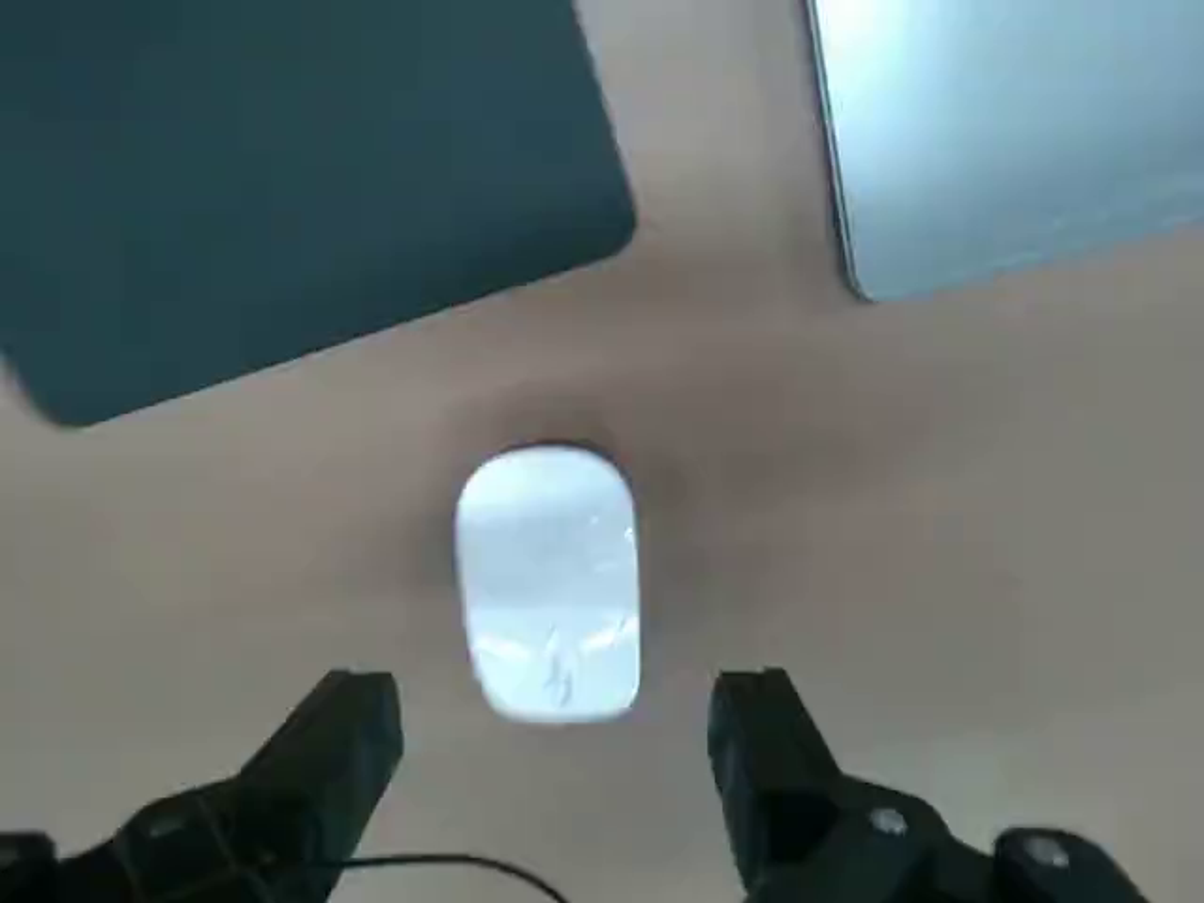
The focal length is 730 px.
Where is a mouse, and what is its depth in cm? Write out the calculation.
Position in the image: (546, 512)
Endpoints: (460, 585), (639, 581)
Span in pixels = √((639 - 460)² + (585 - 581)²) = 179 px
Actual span ≈ 5.9 cm
Distance = focal length · actual span / span in pixels = 730 · 5.9 / 179 = 24.1 cm
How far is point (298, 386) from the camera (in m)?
0.234
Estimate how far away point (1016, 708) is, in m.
0.280
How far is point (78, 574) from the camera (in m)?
0.267
